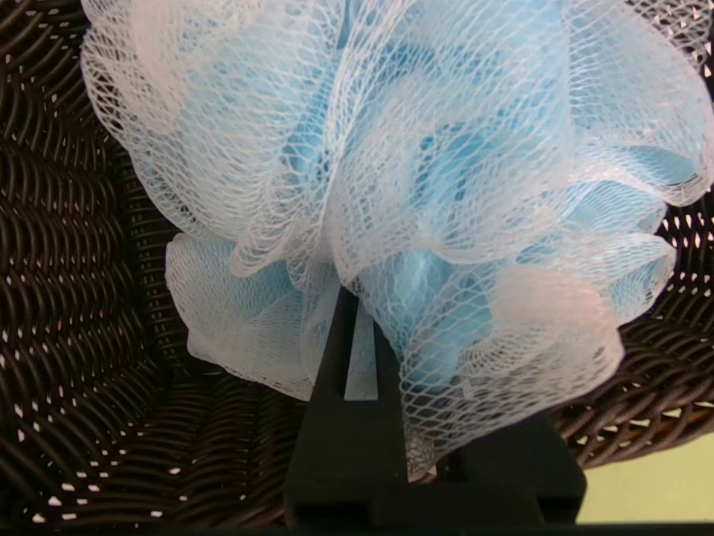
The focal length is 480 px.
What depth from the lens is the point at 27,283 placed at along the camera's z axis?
155 mm

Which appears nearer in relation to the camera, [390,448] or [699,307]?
[390,448]

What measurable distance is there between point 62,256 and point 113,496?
8.8 centimetres

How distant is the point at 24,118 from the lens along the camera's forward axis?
167mm

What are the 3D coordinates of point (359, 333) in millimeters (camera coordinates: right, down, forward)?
(1, 17, 127)

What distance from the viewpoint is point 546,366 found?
0.338ft

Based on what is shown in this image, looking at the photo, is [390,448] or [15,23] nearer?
[390,448]

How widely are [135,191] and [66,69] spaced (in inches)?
2.36

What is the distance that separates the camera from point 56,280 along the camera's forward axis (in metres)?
0.169

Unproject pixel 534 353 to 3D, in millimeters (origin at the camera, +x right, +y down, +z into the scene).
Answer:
(39, 19, 104)

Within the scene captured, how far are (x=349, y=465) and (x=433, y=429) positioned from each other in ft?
0.089

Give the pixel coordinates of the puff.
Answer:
[423,148]

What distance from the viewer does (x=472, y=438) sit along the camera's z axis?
104mm

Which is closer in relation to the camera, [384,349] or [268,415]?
[384,349]

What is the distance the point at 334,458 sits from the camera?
9.1cm

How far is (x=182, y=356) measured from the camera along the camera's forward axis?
0.219 m

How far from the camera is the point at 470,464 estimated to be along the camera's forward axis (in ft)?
0.313

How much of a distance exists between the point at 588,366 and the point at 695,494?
0.699 feet
